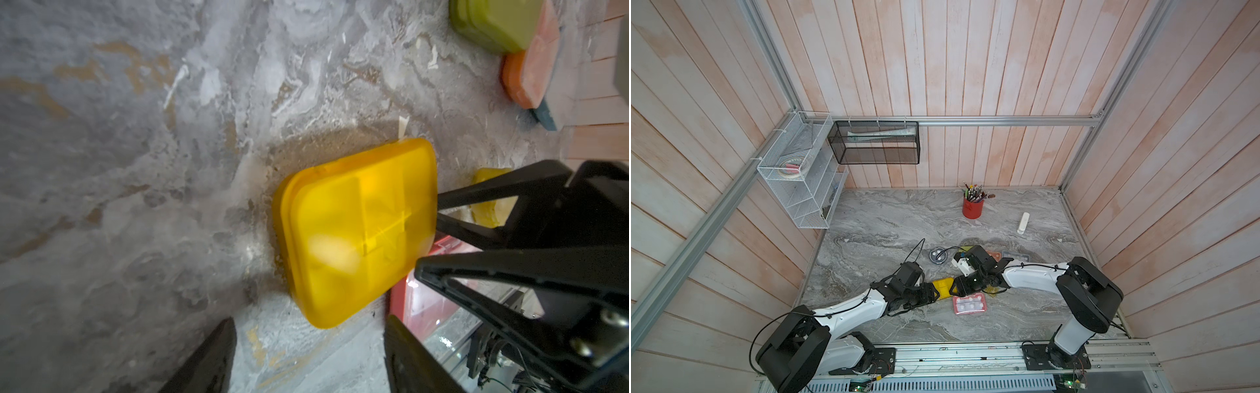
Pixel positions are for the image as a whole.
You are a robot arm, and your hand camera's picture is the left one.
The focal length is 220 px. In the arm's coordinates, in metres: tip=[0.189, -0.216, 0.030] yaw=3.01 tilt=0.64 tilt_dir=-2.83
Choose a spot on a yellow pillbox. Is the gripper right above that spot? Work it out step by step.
Yellow pillbox: pixel (357, 235)
Spot straight below the gripper: (308, 325)
Offset right in the image ≈ 0.024 m
Offset up in the image ≈ 0.034 m
Image right, in the arm's axes = (cos(yaw), sin(yaw)) = (cos(3.01), sin(3.01)) = (-0.991, 0.131)
Image up, in the arm's axes = (-sin(yaw), cos(yaw)) = (-0.131, -0.991)
Move = offset right · image right + offset up · image up = 0.024 · (-0.991, 0.131) + 0.034 · (-0.131, -0.991) = (-0.028, -0.031) m
Goal = tip + move = (0.189, -0.216) + (-0.028, -0.031) = (0.161, -0.247) m
Distance to move = √((-0.028)² + (-0.031)²) = 0.042 m
Lined up (within 0.02 m)? 0.042 ≥ 0.02, so no
